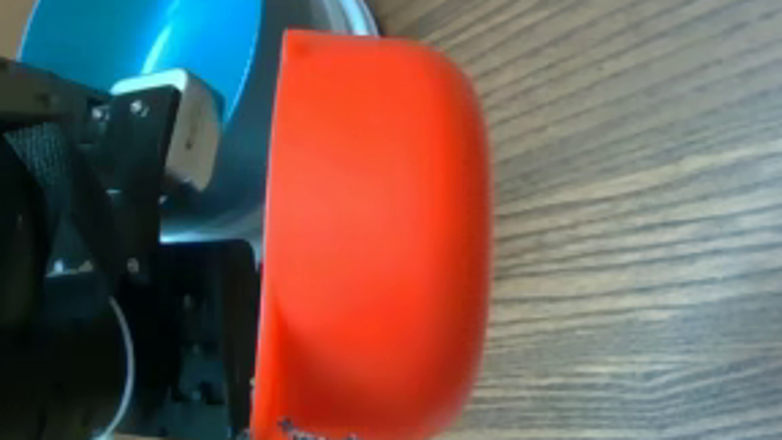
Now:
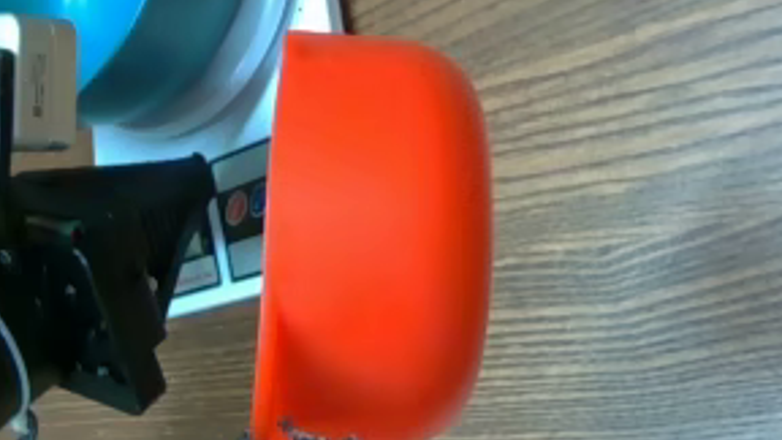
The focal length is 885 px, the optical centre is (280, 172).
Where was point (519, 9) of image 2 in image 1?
[567, 133]
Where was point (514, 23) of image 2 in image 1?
[562, 146]
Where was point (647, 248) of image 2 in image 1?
[693, 376]
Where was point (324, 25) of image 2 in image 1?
hidden
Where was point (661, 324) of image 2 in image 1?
out of view
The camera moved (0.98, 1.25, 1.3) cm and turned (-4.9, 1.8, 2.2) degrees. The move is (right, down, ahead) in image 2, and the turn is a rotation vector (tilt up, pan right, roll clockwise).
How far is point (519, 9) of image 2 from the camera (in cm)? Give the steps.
Same point in image 1: (567, 133)
Lens distortion: small
Corrected for the turn = (567, 133) rotated by (4.9, -1.8, -2.2) degrees = (536, 47)
Shift in y = 47 - 9 = 38 px
Pixels from centre = 47 - 172 = -125 px
Depth = (focal length × move down - pixels from centre × move ahead) / shift = (885 × 1.25 - (-125) × 1.3) / 38 = (1106.25 - (-162.5)) / 38 = 1268.75 / 38 = 33.4 cm
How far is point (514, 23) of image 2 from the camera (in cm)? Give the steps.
Same point in image 1: (562, 146)
Lens distortion: small
Corrected for the turn = (562, 146) rotated by (4.9, -1.8, -2.2) degrees = (531, 60)
Shift in y = 60 - 23 = 37 px
Pixels from centre = 60 - 172 = -112 px
Depth = (focal length × move down - pixels from centre × move ahead) / shift = (885 × 1.25 - (-112) × 1.3) / 37 = (1106.25 - (-145.6)) / 37 = 1251.85 / 37 = 33.8 cm
